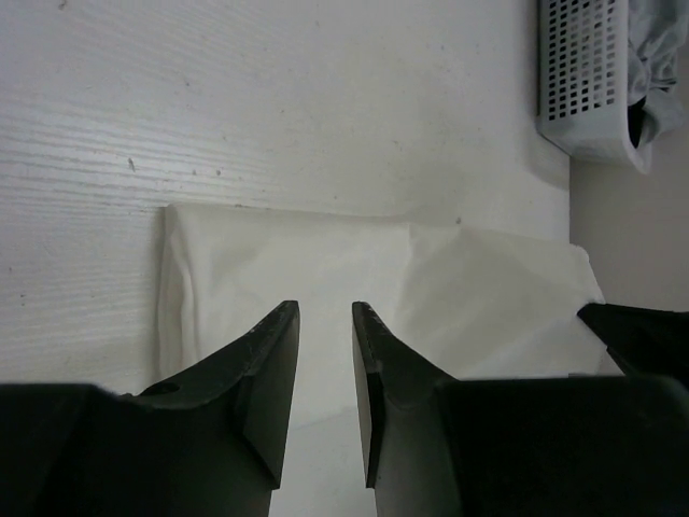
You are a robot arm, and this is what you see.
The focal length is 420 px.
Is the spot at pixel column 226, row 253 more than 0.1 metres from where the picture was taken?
Yes.
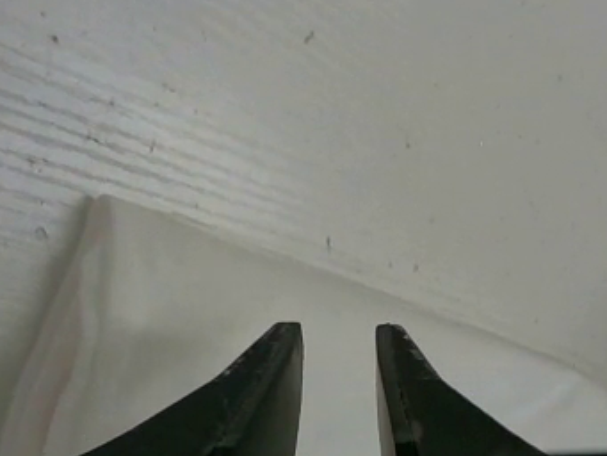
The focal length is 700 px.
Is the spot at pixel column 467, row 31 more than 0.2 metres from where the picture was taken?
Yes.
